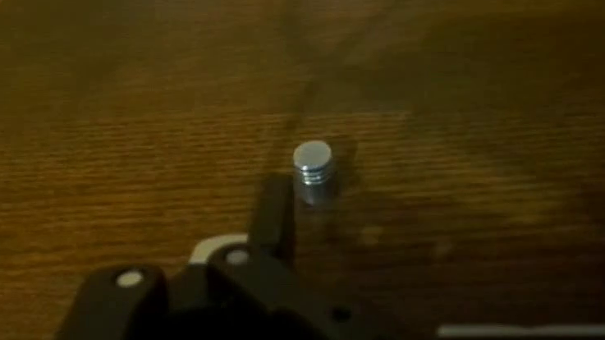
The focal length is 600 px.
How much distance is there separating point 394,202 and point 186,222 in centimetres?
6.4

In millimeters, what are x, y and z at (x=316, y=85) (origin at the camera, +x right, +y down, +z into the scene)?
(5, -32, 226)

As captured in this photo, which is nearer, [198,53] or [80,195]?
[80,195]

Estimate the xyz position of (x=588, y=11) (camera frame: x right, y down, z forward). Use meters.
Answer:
(0.117, -0.064, 0.235)

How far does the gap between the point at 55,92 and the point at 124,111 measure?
1.40 inches

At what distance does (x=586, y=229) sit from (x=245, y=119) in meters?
0.118

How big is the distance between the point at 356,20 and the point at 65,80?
0.122 meters

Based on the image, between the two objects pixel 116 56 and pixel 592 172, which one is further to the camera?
pixel 116 56

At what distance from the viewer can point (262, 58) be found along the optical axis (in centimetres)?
24.2

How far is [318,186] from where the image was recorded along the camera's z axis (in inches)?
7.33

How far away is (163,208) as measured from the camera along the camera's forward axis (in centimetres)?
19.4

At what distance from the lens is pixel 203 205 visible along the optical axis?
0.192m

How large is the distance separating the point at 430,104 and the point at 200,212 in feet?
0.285

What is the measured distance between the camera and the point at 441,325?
0.501 ft

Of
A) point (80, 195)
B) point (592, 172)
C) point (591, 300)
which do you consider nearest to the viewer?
point (591, 300)

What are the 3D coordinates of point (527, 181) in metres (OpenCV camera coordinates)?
(0.069, 0.004, 0.180)

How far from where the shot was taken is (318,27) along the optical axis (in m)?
0.253

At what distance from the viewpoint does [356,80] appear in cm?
22.5

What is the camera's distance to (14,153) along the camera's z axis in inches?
8.75

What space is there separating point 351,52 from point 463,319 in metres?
0.121

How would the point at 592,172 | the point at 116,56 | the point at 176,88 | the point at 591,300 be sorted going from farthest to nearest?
1. the point at 116,56
2. the point at 176,88
3. the point at 592,172
4. the point at 591,300

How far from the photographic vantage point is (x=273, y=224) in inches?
5.18

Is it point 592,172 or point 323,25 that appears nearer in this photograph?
point 592,172
